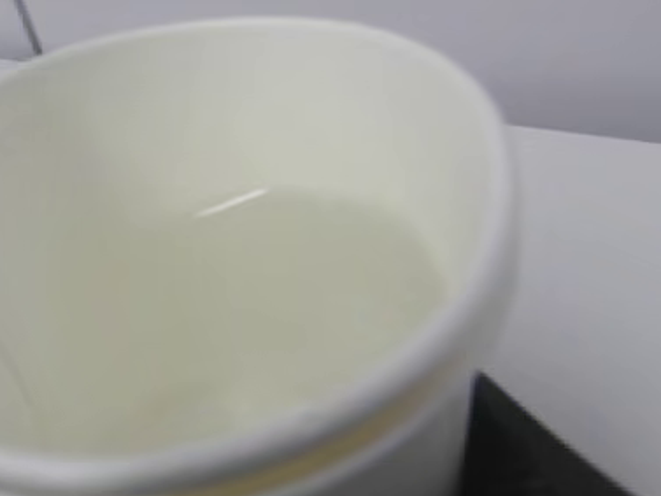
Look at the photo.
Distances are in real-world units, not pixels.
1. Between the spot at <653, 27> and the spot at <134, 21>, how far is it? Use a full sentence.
Taking depth into account, the spot at <134, 21> and the spot at <653, 27> are 22.5 cm apart.
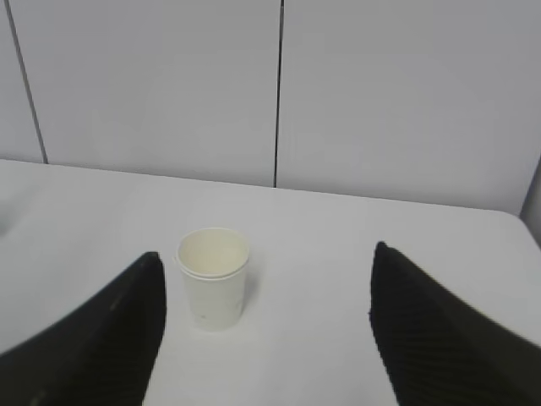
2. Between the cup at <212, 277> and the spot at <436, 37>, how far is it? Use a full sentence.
Taking depth into account, the spot at <436, 37> and the cup at <212, 277> are 43.5 cm apart.
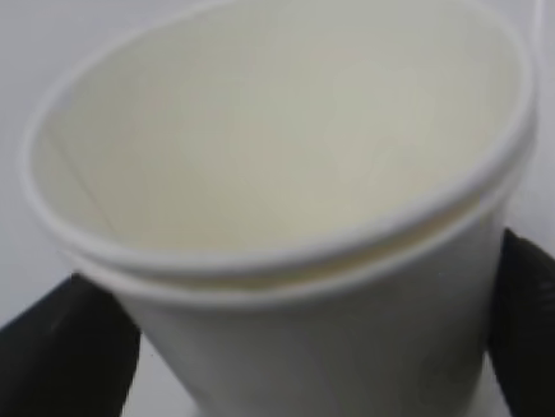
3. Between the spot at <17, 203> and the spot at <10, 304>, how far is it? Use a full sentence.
Taking depth into account, the spot at <10, 304> and the spot at <17, 203> are 5.3 cm apart.
